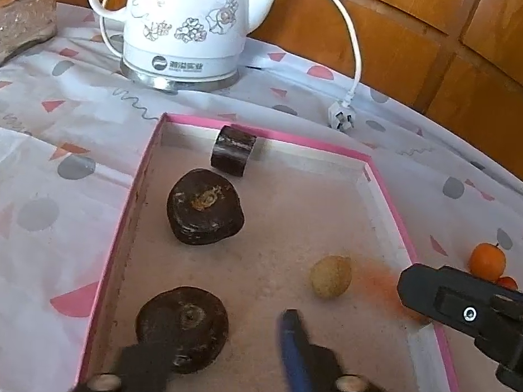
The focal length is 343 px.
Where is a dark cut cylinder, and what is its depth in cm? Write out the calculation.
Position in the image: (233, 151)
Edge pixels: (215, 142), (249, 157)
Apparent size = √((249 − 215)² + (157 − 142)²) = 37 px
Actual size ≈ 2.8 cm
Depth = focal length × actual size / apparent size = 343 × 2.8 / 37 = 26.0 cm
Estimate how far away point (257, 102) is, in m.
0.371
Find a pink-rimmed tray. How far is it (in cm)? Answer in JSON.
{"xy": [124, 223], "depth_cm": 18.1}
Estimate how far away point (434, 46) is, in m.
0.379
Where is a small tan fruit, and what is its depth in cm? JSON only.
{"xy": [331, 276], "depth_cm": 19.2}
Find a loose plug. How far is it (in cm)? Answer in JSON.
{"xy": [341, 115], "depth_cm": 36.8}
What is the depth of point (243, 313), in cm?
18.5
